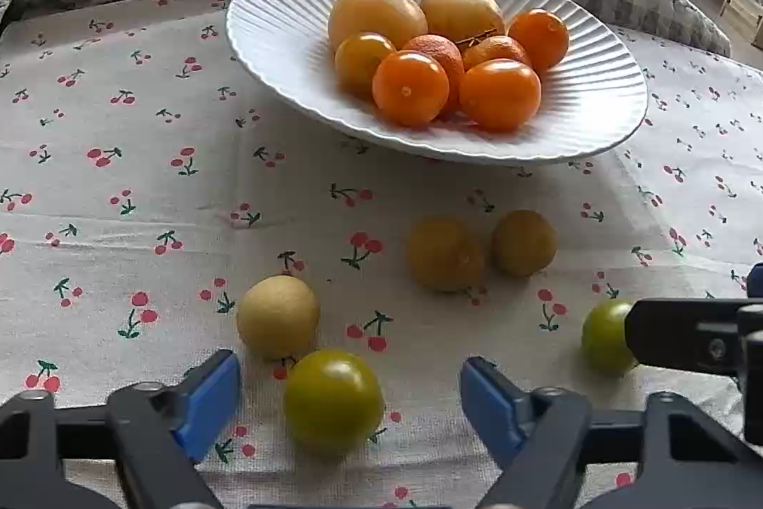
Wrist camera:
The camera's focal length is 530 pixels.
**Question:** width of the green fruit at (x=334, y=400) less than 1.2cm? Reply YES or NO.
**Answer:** NO

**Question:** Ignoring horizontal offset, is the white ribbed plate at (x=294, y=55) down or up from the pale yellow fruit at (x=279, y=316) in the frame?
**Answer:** up

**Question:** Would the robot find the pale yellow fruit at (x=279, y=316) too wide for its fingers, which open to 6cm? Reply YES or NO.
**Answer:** NO

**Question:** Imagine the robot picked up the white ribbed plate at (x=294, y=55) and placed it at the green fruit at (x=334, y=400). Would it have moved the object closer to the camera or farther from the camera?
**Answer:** closer

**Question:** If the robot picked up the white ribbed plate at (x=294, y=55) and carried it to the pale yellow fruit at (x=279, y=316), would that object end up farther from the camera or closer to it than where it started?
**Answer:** closer

